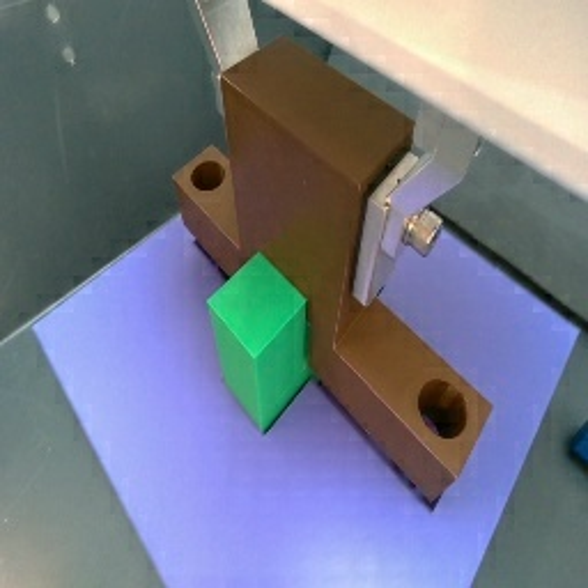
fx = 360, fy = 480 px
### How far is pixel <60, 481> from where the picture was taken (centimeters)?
21.5

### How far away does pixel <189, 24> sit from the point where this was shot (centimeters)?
29.1

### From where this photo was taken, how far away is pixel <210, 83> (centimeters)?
31.9

